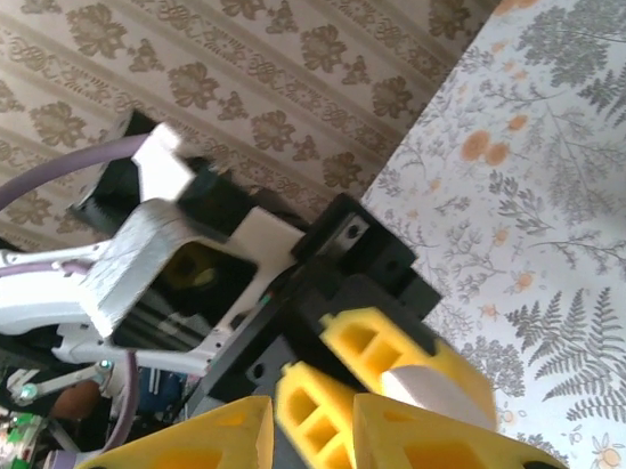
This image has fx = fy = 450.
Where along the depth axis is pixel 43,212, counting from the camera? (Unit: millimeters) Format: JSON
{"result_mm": 676}

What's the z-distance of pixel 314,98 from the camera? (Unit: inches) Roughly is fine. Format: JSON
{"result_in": 27}

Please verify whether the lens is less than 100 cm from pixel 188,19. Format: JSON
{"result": true}

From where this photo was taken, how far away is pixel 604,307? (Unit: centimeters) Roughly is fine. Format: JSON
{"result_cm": 34}

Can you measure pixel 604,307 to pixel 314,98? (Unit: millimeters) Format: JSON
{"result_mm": 489}

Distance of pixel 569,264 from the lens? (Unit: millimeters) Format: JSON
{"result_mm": 381}

